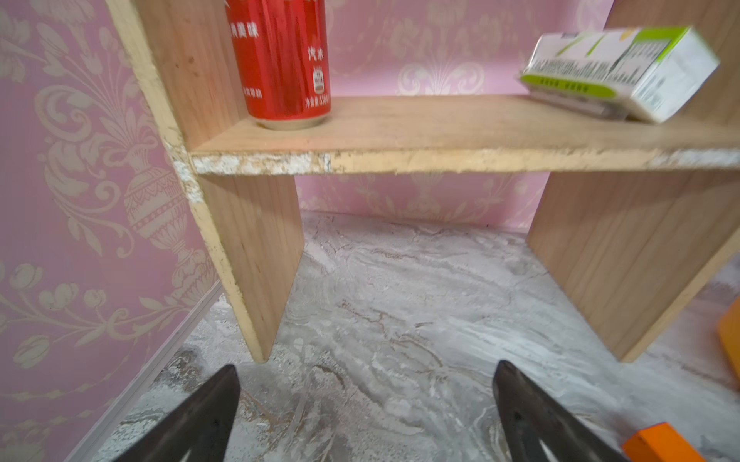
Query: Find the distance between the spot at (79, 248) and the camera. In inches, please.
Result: Maybe 9.9 inches.
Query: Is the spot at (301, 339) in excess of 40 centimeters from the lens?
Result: No.
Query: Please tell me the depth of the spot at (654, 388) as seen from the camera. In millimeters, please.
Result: 252 millimeters.
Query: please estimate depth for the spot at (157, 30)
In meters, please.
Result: Its depth is about 0.135 meters.
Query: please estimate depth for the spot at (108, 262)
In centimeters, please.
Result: Close to 27.6 centimeters.
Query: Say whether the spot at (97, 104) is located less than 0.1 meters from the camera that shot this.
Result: No.
